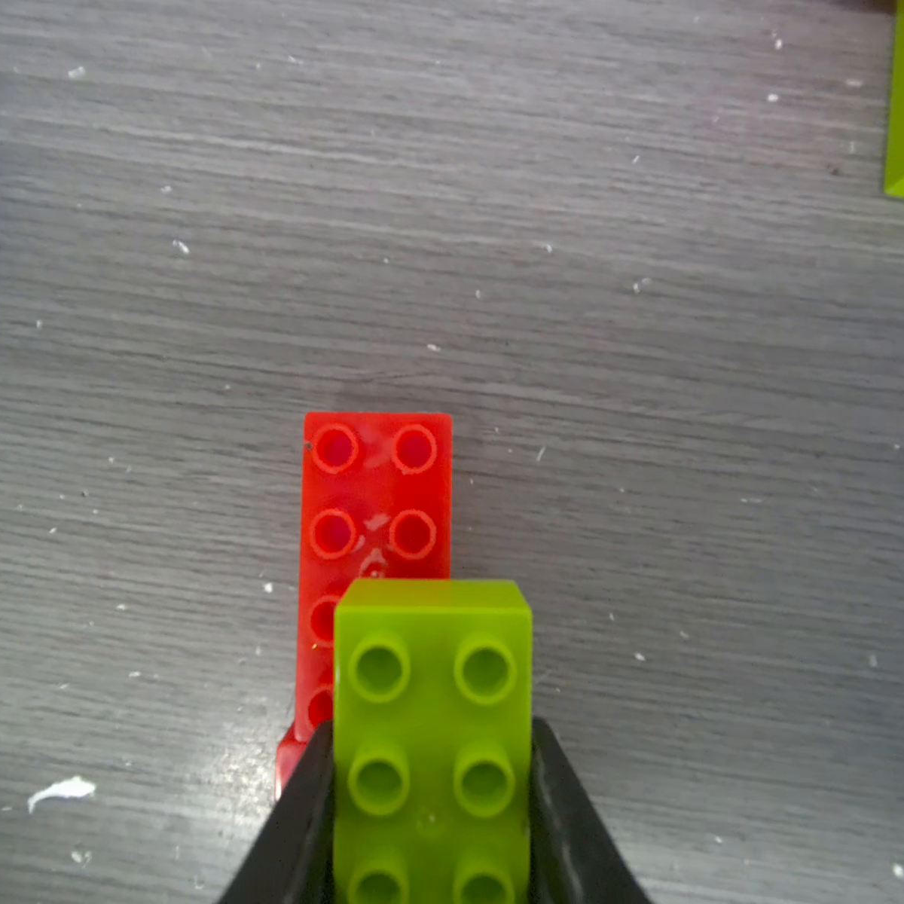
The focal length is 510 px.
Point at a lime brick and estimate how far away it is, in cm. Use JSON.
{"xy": [435, 642], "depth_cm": 7.1}
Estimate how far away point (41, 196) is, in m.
0.130
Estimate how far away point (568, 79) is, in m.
0.130
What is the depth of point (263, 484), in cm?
12.3
